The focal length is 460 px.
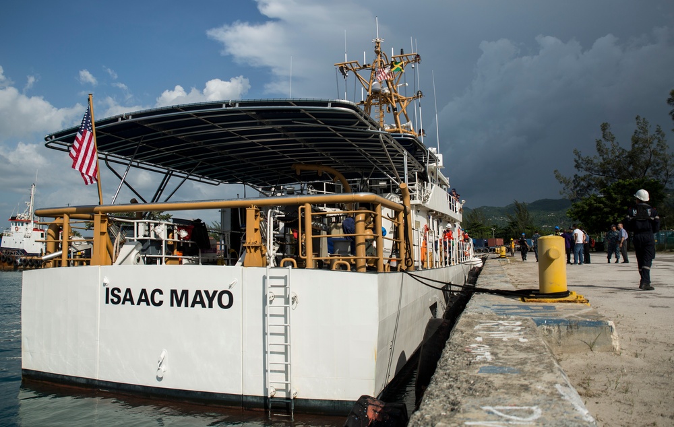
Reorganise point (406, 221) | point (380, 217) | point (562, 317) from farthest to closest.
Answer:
point (406, 221)
point (380, 217)
point (562, 317)

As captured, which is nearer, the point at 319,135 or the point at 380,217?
the point at 380,217

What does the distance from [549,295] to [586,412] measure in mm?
4267

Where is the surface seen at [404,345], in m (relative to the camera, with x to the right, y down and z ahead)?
(1.03, 2.00, 7.00)

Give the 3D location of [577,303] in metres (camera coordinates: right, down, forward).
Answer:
(3.12, 1.17, 5.98)

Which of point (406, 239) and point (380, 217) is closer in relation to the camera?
point (380, 217)

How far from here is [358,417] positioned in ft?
14.1

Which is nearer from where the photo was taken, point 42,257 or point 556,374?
point 556,374

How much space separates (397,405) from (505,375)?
1721 millimetres

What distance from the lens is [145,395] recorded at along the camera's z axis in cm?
592

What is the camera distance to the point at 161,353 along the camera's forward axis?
231 inches

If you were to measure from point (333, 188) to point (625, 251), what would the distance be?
11630mm

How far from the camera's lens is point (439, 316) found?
10.5m

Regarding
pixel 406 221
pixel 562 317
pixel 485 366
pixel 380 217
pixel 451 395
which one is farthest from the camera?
pixel 406 221

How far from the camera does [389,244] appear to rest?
11273mm

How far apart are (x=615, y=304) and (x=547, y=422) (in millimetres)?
5595

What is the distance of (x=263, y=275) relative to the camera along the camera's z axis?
5.48 m

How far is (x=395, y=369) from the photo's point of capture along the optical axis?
6332mm

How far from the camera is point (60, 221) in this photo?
7.22 metres

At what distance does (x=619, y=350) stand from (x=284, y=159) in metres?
10.2

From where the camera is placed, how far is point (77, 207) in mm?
6867

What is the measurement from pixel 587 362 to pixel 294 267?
3.23m

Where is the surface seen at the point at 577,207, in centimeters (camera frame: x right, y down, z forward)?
(2179, -58, 4162)
